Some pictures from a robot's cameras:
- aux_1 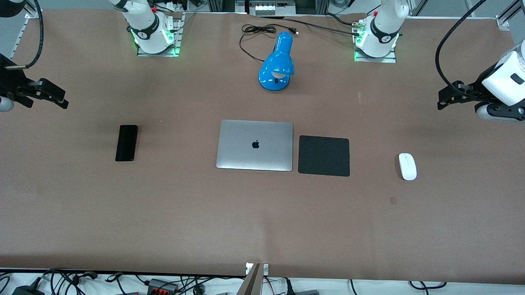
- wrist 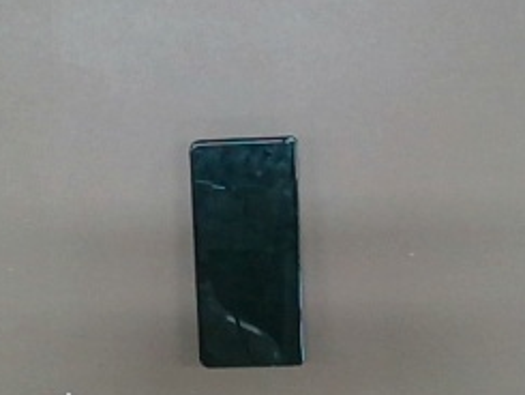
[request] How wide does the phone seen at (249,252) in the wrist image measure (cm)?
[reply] 6.9 centimetres
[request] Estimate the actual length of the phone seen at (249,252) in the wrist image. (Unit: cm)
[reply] 15.5 centimetres
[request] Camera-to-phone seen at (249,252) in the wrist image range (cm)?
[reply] 56.1 centimetres
